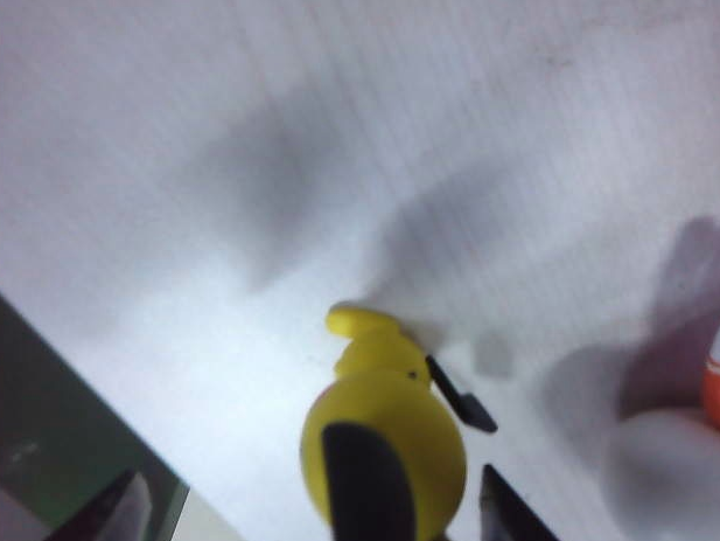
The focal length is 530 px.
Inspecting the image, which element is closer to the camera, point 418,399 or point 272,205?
point 418,399

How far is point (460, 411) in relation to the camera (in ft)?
0.430

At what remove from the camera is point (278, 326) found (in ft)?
0.422

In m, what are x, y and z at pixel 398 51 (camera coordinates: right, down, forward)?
(0.007, -0.041, 0.099)

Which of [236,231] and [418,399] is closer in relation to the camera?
[418,399]

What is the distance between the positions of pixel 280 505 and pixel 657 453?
0.101 m

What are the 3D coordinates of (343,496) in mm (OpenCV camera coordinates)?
(-2, 30, 72)

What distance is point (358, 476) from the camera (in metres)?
0.073

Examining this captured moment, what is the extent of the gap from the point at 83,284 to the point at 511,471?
0.118 m

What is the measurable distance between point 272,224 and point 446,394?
0.190ft

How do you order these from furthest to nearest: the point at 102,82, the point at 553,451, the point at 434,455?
the point at 553,451 → the point at 102,82 → the point at 434,455

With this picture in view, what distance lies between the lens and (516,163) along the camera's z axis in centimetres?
10.5

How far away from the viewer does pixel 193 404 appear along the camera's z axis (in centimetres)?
14.2

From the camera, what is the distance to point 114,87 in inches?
4.23

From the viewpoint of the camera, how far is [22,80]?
109mm

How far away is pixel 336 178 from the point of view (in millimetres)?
111

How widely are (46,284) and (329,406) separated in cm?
8.3

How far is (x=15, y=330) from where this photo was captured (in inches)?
5.45

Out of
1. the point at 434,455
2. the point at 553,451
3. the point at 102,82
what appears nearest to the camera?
the point at 434,455

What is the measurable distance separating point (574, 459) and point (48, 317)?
0.138m

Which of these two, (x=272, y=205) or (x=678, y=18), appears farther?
(x=272, y=205)

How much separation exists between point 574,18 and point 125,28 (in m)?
0.083

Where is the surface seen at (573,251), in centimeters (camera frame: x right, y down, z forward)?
(4.5, -0.4, 11.2)
